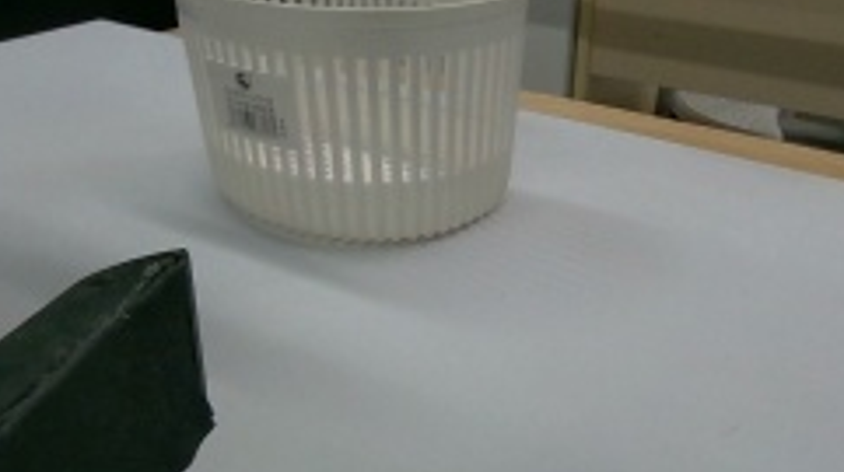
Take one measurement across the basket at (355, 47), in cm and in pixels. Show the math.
True size ≈ 13.8 cm
Opposite edges: (195, 79), (525, 12)
Apparent size = sqrt((525 - 195)^2 + (79 - 12)^2) = 337 px
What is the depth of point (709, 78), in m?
1.465
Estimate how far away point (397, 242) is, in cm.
32.6
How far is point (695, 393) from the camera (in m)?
0.244
